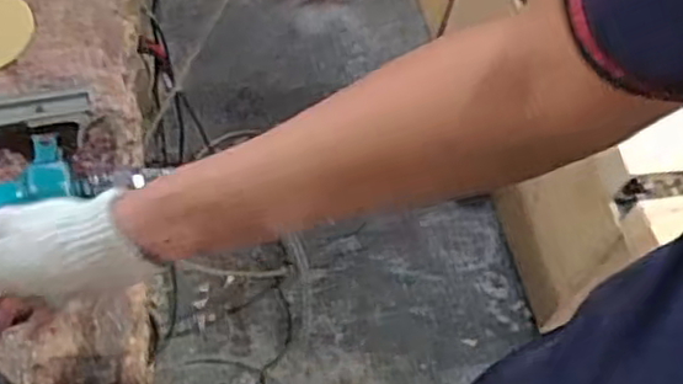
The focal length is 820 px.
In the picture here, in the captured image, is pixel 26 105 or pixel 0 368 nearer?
pixel 0 368

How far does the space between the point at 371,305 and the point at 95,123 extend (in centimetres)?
86.4

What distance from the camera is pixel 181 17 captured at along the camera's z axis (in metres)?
1.78

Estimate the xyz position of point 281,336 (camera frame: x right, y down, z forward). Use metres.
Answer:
(-0.104, 0.248, 1.399)

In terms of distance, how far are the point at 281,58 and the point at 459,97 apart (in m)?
1.34

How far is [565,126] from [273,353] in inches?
40.19

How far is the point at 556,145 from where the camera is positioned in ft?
1.44

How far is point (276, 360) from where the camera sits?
1.37m

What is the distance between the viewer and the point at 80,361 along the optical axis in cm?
60.5

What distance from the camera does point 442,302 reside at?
150.8cm

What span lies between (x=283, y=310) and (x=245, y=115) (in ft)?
1.40

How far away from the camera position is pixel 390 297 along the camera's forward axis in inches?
58.77

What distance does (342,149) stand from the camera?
1.462ft

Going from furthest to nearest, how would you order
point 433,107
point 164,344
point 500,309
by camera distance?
point 500,309
point 164,344
point 433,107

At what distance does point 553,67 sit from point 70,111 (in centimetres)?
43.4

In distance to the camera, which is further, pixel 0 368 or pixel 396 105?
pixel 0 368

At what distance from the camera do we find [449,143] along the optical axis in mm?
443

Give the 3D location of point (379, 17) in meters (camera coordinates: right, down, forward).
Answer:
(0.085, -0.394, 1.850)

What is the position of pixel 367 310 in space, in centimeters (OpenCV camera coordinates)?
(4.5, 21.2, 146.7)

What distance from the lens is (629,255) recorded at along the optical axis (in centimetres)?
121.6

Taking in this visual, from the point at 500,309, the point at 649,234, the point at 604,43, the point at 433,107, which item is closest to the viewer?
the point at 604,43

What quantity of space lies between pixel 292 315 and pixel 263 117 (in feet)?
1.42

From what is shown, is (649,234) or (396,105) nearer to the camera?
(396,105)
